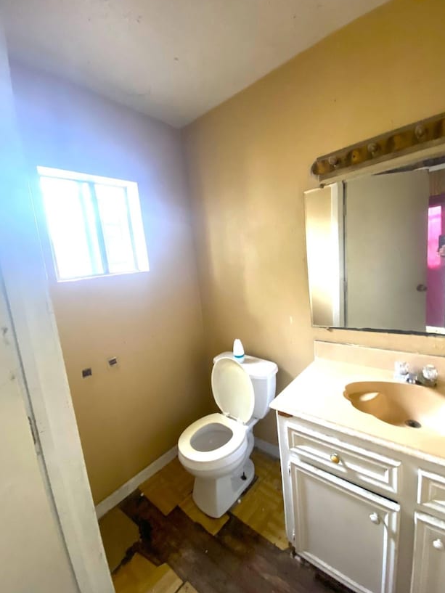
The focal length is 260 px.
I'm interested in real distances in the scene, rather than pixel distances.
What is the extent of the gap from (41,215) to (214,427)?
5.16 feet

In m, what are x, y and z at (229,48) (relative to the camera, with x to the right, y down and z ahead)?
(0.03, -1.16, 1.23)

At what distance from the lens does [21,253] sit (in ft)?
1.90

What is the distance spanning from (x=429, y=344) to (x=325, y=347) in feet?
1.51

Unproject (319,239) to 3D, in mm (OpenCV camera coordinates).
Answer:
(521, -308, 1416)

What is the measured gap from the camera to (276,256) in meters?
1.60

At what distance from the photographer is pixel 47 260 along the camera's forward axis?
1.29m

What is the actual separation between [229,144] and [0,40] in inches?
50.8

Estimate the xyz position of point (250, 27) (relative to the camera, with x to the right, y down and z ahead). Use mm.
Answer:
(122, -1159, 1140)

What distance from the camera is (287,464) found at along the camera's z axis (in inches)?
46.1

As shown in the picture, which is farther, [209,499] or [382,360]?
[209,499]

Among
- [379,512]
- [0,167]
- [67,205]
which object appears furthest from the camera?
[67,205]

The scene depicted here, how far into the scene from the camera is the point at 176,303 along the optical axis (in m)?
1.93

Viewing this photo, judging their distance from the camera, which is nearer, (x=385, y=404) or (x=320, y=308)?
(x=385, y=404)

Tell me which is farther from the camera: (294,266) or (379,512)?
(294,266)

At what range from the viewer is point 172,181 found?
1859 mm

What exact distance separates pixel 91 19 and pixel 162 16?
0.28 metres

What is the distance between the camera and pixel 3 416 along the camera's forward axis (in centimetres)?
54

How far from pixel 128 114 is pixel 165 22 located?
63 centimetres

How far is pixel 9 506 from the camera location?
551 mm

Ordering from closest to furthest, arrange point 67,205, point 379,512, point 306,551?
point 379,512, point 306,551, point 67,205

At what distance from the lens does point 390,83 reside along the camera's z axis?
112 centimetres

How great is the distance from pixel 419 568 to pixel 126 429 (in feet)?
4.99
